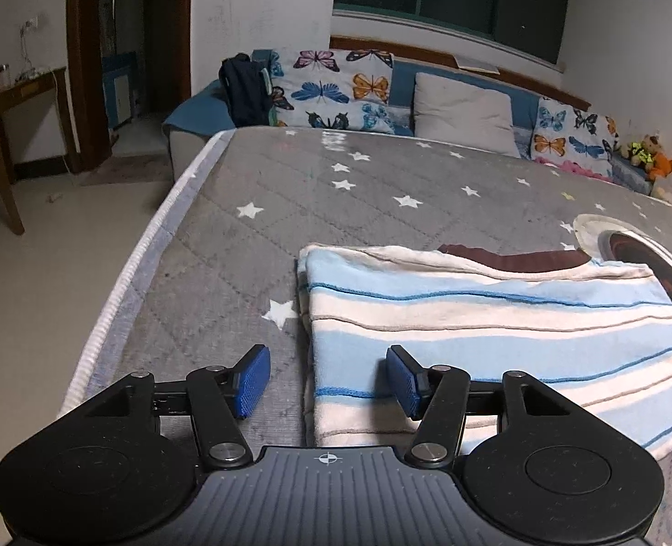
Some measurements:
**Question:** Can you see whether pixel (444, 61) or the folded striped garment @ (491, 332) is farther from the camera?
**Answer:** pixel (444, 61)

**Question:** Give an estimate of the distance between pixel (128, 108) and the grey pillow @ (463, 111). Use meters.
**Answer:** ~2.83 m

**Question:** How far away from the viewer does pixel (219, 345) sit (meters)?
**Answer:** ~0.18 m

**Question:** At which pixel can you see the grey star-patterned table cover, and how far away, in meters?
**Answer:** (330, 199), 0.32 m

